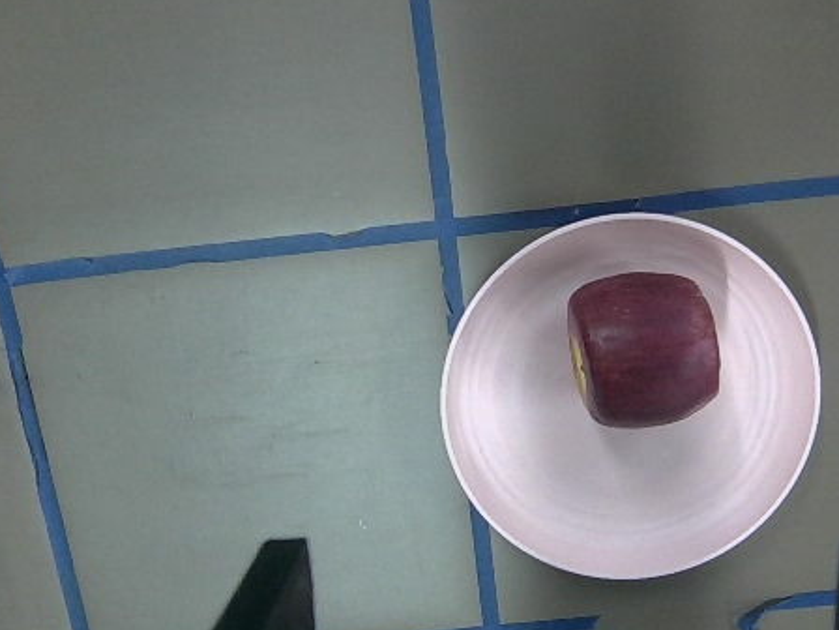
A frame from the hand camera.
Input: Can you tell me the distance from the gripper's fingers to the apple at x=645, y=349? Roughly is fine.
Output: 0.25 meters
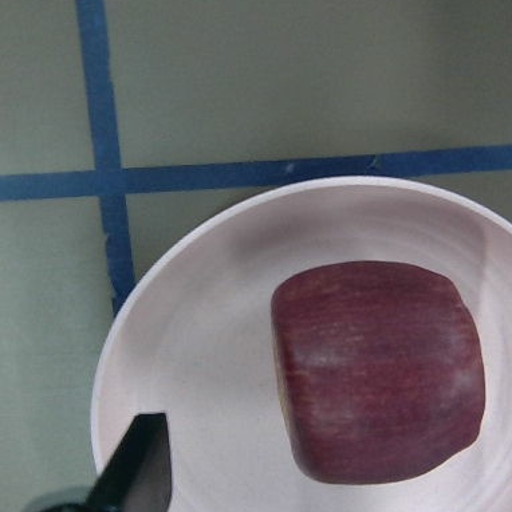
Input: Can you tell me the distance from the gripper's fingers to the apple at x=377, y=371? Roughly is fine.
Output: 0.03 meters
